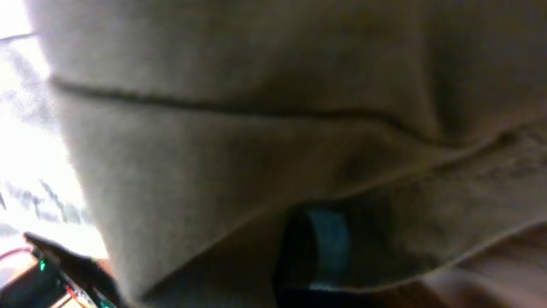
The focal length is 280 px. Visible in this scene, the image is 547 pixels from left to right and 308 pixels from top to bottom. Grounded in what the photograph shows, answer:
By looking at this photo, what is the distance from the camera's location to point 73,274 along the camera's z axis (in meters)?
0.37

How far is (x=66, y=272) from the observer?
37.5cm

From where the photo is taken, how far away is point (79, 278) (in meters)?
0.36

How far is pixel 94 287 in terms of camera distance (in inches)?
13.83

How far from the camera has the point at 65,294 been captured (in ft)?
1.29
